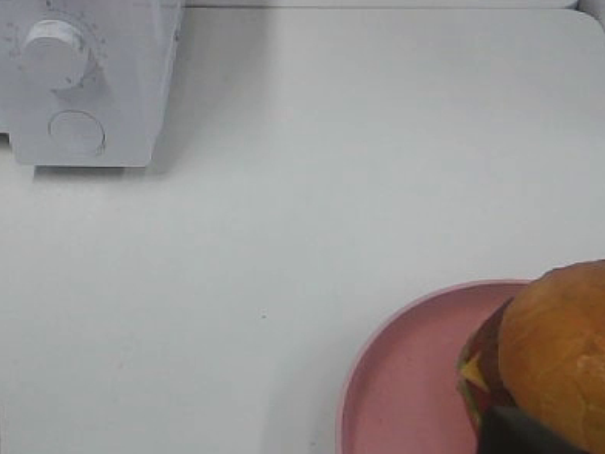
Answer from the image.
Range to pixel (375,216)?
513 mm
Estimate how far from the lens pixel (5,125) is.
493 mm
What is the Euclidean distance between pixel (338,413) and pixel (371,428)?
25 mm
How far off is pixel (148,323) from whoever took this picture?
440 mm
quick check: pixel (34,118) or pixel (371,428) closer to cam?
Pixel (371,428)
